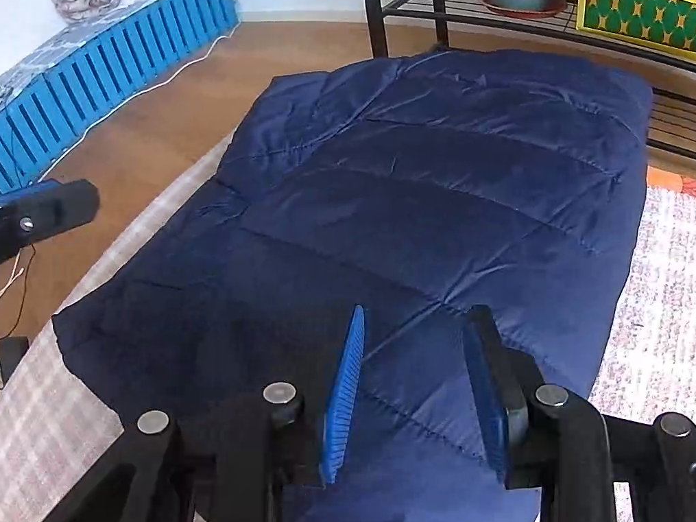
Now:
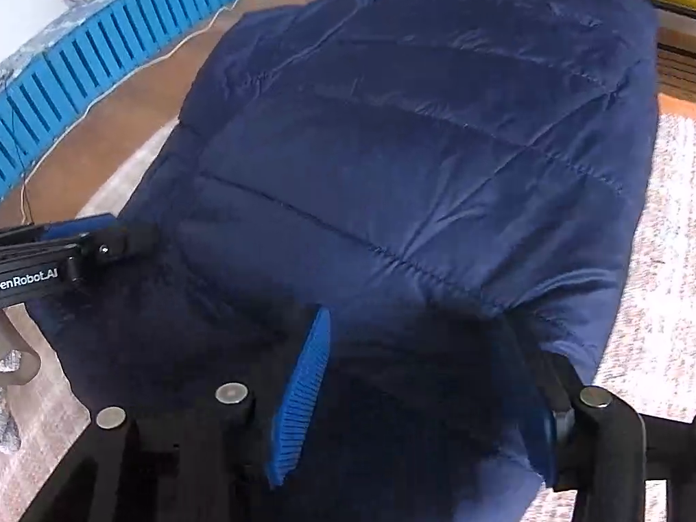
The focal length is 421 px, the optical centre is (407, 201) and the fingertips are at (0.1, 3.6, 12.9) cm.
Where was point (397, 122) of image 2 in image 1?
[433, 195]
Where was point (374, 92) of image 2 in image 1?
[411, 170]
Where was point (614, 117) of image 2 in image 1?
[613, 198]
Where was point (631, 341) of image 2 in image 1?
[613, 390]
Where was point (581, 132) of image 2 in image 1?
[587, 211]
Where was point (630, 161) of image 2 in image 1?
[621, 235]
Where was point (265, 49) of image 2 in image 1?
[300, 119]
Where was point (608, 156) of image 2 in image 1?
[606, 232]
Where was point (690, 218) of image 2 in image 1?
[666, 285]
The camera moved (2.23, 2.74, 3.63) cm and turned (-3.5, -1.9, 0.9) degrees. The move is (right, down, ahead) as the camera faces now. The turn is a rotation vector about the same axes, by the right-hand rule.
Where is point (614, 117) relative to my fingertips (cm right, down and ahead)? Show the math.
In image 1: (613, 198)
Lens distortion: too large to triangulate
Depth: about 16.3 cm
Right of the camera: about 8.9 cm
Down from the camera: about -3.6 cm
Offset = (right, down, depth) - fingertips = (8.9, -3.6, 16.3) - (0.1, 3.6, 12.9) = (8.8, -7.2, 3.4) cm
Between the fingers? no
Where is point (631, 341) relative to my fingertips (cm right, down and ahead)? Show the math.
In image 1: (613, 390)
Lens distortion: too large to triangulate
Depth: about 15.3 cm
Right of the camera: about 9.5 cm
Down from the camera: about 5.9 cm
Offset = (right, down, depth) - fingertips = (9.5, 5.9, 15.3) - (0.1, 3.6, 12.9) = (9.4, 2.3, 2.4) cm
Between the fingers? no
